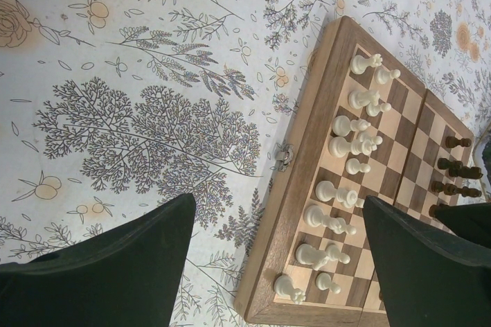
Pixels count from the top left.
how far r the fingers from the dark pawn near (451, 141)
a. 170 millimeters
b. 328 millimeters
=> b. 328 millimeters
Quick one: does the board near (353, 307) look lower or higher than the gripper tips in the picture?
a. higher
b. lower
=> b. lower
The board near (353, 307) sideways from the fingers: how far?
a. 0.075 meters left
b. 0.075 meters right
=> b. 0.075 meters right
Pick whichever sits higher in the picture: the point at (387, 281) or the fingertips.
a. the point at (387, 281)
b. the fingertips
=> b. the fingertips
